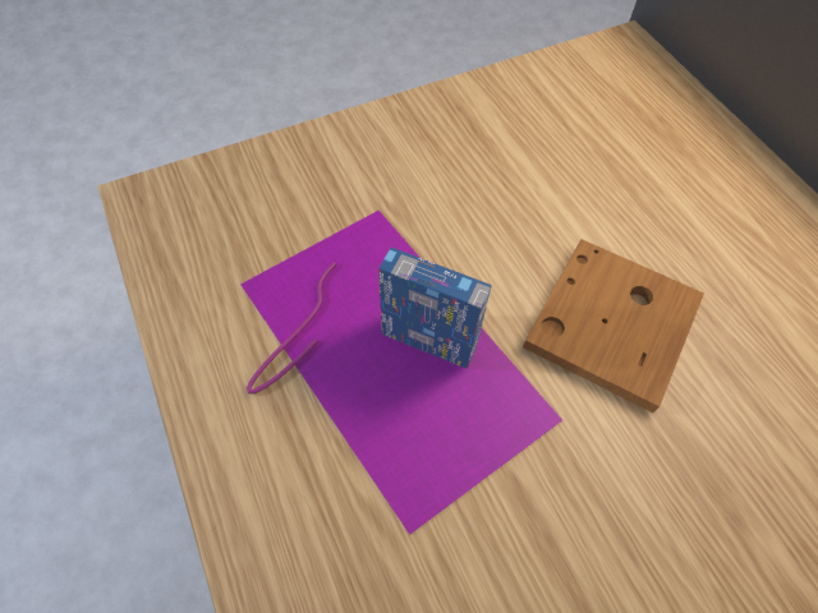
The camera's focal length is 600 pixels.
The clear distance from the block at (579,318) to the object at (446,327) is 6 centimetres.
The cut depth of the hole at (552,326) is 1 centimetre.
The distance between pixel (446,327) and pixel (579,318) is 19 centimetres.
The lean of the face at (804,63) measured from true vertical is 0 degrees.
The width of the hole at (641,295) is 3 centimetres.
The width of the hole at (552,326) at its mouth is 3 centimetres.
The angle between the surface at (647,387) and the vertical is 90 degrees.
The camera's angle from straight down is 31 degrees.
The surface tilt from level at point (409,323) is 90 degrees.
